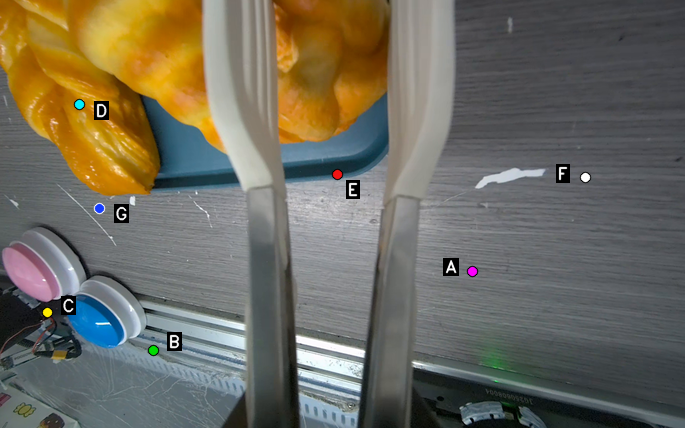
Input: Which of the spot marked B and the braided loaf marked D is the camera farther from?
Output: the spot marked B
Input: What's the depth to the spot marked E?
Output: 163 mm
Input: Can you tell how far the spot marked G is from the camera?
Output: 251 mm
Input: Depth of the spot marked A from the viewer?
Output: 184 mm
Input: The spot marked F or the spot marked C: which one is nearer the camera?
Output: the spot marked F
